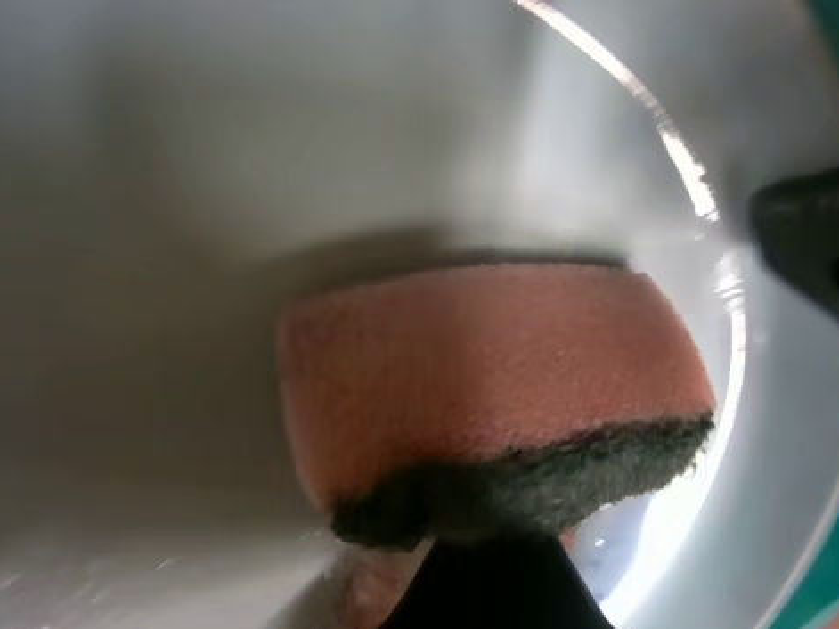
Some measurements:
- the shiny plate at pixel (193, 269) ↔ the pink sponge at pixel (487, 401) distance: 1.5 inches.
- the pink sponge aperture needed: 1.4 inches.
- length (the pink sponge): 2.2 inches.
- measured depth of the shiny plate: 2.6 inches.
